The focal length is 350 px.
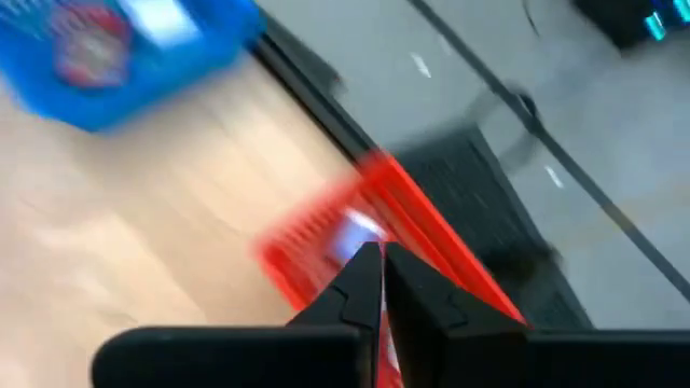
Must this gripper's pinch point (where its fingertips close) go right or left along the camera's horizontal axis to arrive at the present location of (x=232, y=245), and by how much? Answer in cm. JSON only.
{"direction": "left", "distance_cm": 9.4}

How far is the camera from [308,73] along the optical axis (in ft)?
0.947

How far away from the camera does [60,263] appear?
22.5cm

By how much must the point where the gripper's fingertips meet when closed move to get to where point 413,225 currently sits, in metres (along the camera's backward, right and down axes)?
(-0.145, 0.038, 0.004)

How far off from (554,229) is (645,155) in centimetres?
64.6

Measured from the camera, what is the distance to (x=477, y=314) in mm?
62

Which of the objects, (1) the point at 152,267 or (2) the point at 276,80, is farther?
(2) the point at 276,80

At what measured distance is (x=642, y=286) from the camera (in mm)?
1300

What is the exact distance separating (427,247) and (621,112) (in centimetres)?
177.0

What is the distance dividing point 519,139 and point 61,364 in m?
1.432

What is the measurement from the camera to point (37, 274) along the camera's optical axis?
8.67 inches

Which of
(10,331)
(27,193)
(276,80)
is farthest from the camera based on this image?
(276,80)

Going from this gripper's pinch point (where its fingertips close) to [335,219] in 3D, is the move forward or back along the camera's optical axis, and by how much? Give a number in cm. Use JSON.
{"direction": "forward", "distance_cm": 14.3}

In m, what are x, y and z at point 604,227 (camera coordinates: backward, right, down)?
(-1.335, 1.000, 0.127)

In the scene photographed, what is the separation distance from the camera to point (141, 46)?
25.2cm

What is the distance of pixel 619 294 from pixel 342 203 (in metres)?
1.474

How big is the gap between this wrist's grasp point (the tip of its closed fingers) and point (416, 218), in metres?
0.146

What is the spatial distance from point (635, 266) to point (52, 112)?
1.733 m

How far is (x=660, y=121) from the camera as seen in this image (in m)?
1.578

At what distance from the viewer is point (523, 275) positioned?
0.275 meters

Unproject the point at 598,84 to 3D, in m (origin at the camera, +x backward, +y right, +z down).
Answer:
(-1.539, 1.129, -0.495)

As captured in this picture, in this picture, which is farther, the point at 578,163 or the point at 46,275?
the point at 578,163

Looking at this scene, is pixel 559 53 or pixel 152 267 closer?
pixel 152 267

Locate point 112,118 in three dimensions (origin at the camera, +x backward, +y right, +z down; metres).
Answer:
(-0.235, -0.159, -0.053)

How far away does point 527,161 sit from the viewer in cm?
131.3

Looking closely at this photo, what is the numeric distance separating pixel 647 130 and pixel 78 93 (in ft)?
6.630

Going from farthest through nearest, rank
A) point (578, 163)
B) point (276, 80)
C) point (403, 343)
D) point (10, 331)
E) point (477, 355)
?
point (578, 163) > point (276, 80) > point (10, 331) > point (403, 343) > point (477, 355)
